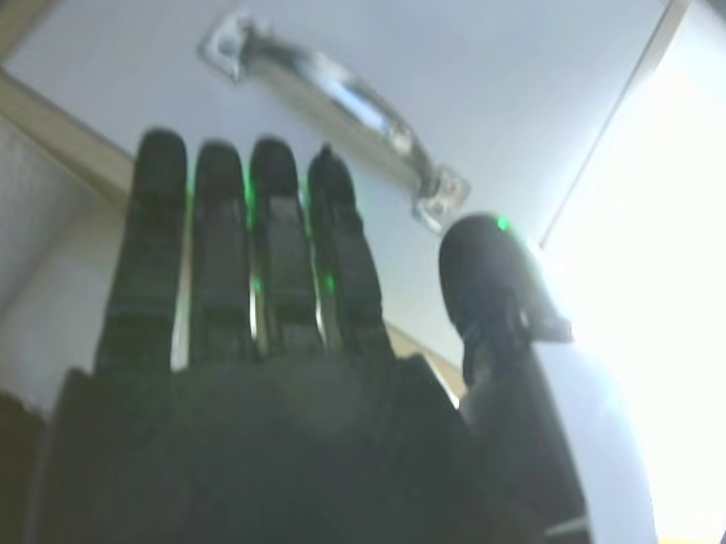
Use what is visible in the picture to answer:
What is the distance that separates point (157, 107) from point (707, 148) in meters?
0.633

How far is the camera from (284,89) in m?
0.198

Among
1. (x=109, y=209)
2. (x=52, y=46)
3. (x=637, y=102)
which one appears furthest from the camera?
(x=109, y=209)

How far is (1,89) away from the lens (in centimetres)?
16.7

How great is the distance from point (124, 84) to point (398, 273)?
0.146 meters

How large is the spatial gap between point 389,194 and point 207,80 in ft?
0.315

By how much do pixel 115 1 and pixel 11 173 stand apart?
11.3 centimetres

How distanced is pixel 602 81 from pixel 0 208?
1.163ft

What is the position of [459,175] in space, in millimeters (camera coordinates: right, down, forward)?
(51, -50, 220)

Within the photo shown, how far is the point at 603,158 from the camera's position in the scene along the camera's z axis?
0.245 metres

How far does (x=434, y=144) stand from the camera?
0.716 ft

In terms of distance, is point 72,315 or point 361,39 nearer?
point 361,39

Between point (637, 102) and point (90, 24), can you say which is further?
point (637, 102)

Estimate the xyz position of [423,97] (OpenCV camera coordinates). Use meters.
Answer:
(0.031, -0.089, 0.219)

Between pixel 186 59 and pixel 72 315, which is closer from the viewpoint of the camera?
pixel 186 59

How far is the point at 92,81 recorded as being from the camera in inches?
7.00

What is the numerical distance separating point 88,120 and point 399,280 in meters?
0.151

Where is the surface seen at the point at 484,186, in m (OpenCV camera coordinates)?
(0.065, -0.045, 0.224)

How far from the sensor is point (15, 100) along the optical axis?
0.553ft

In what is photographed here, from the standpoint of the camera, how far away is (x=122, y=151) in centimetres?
17.9

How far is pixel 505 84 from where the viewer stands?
9.07 inches

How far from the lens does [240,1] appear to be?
19.6cm

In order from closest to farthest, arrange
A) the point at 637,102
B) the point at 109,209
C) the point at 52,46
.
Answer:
the point at 52,46, the point at 637,102, the point at 109,209
